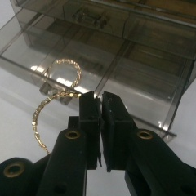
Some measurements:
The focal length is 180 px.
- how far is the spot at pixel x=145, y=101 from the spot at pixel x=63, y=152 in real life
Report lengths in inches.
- approximately 7.3 inches
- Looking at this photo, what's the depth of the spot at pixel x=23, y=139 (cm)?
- approximately 20.1 centimetres
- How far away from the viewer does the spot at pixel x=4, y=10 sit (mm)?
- approximately 341 millimetres
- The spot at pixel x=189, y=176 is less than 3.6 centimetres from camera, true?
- no
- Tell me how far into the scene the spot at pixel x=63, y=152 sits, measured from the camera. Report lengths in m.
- approximately 0.061 metres
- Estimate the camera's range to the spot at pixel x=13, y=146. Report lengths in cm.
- approximately 19.6 centimetres
